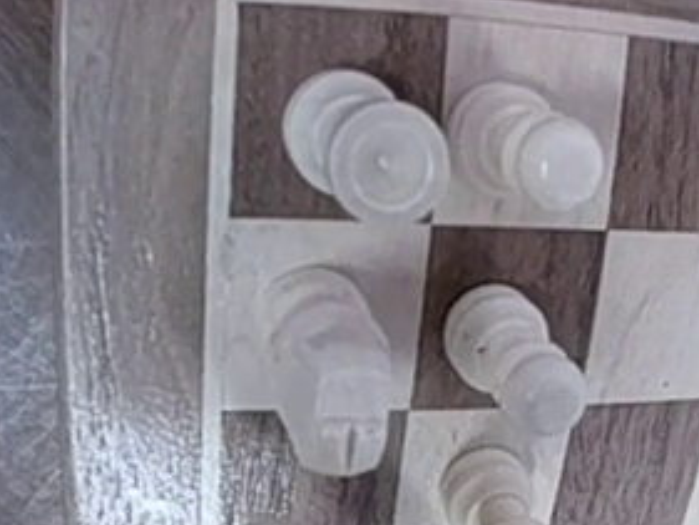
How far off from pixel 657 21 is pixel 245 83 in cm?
6.5

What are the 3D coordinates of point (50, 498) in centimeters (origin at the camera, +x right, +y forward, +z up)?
(-5.8, 15.4, -4.7)

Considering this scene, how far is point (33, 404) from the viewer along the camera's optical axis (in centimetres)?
14.8

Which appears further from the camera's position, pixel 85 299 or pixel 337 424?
pixel 85 299

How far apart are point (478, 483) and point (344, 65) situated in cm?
6.8

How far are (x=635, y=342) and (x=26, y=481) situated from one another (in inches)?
4.54

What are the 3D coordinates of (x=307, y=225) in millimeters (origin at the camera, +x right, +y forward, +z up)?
(-6, 122, 5)

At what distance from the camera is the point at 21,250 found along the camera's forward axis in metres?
0.139

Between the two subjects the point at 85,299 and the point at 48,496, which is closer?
the point at 85,299

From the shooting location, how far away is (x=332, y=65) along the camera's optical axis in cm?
11.6

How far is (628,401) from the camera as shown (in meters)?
0.141

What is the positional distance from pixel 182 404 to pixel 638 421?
79mm

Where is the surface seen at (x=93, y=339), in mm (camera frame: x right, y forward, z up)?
(-38, 122, -12)

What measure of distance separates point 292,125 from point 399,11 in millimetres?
23

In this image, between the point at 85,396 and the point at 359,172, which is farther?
the point at 85,396

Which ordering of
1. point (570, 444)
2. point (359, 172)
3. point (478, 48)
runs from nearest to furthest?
point (359, 172) → point (478, 48) → point (570, 444)

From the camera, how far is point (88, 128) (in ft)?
0.370

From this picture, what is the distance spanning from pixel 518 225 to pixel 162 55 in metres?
0.058

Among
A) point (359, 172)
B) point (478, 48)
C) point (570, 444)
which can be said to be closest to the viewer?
point (359, 172)

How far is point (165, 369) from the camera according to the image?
0.125 meters

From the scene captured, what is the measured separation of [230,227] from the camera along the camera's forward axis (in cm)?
12.0

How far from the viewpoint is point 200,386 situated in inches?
4.99

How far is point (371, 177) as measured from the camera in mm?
91
